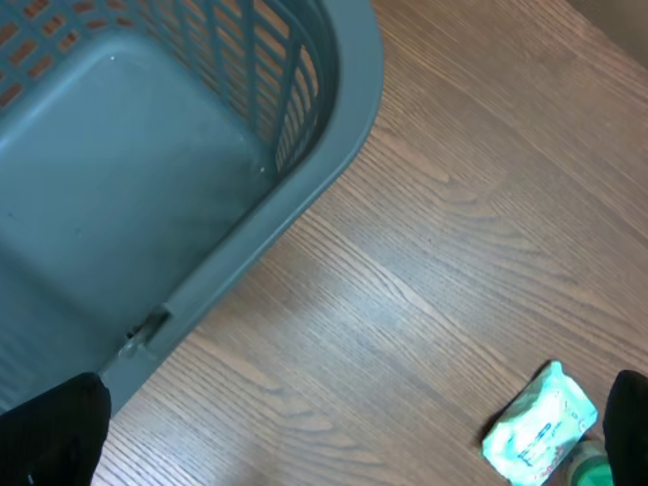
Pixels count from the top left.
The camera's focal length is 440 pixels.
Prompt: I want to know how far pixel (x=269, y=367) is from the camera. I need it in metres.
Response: 0.448 m

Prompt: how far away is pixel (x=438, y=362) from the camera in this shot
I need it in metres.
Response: 0.460 m

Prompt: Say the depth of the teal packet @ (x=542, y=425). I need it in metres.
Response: 0.437 m

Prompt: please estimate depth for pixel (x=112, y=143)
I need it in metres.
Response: 0.442 m

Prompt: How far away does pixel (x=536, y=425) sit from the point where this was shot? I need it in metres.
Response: 0.437 m

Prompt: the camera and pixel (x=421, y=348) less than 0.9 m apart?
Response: yes

